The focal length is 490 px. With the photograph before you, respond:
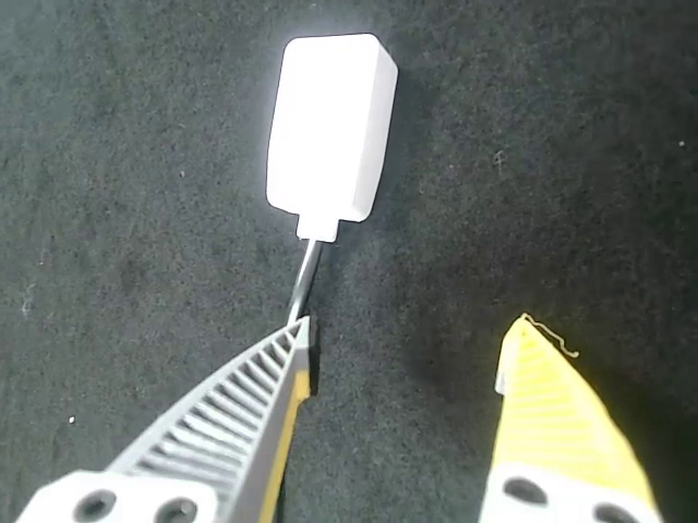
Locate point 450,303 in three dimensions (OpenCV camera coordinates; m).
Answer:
(0.032, 0.013, 0.139)

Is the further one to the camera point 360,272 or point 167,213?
point 167,213

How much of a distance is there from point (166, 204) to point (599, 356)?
147 millimetres

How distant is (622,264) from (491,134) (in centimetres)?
4.8

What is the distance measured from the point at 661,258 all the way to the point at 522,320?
3.5 cm

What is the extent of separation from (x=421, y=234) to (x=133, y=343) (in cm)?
11.3

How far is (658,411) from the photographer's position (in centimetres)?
11.8

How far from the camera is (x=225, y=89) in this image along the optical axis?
176 mm

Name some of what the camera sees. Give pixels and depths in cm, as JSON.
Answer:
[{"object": "white block", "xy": [329, 124], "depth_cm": 13.7}]

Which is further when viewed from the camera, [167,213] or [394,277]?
[167,213]

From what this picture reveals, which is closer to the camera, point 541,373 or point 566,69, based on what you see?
point 541,373

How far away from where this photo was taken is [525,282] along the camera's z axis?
13.2 centimetres

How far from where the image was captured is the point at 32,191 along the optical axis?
21.1 cm

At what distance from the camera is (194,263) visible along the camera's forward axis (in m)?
0.17

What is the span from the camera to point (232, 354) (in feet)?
0.54

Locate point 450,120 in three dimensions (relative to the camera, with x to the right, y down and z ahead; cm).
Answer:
(3.3, -3.9, 14.3)

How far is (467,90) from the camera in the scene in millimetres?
142

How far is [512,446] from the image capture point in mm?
88
